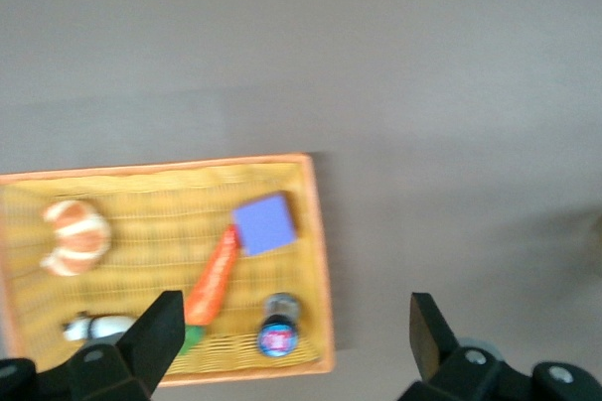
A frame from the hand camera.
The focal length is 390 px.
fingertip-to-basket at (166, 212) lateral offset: left: 20.2 cm
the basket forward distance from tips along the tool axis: 36.0 cm
